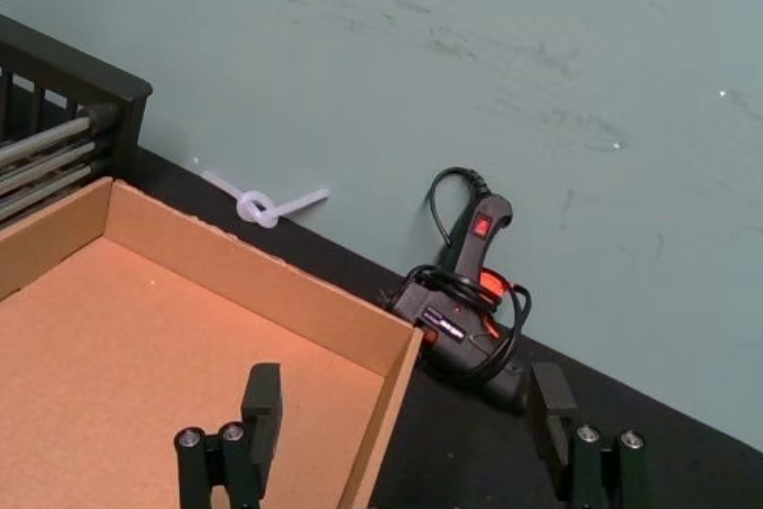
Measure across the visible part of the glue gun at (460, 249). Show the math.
Real size ≈ 13.5 cm
Endpoints: (457, 384), (462, 168)
Size in the image = sqrt((462 - 457)^2 + (384 - 168)^2) = 216 px
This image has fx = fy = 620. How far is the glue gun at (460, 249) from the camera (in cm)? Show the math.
Distance from the camera = focal length * real size / size in the image = 620 * 13.5 / 216 = 38.8 cm
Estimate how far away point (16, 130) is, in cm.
38.2
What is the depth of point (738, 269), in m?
0.374
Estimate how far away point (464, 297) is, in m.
0.357
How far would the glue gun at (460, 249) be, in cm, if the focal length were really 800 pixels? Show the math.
Distance from the camera = focal length * real size / size in the image = 800 * 13.5 / 216 = 50.0 cm
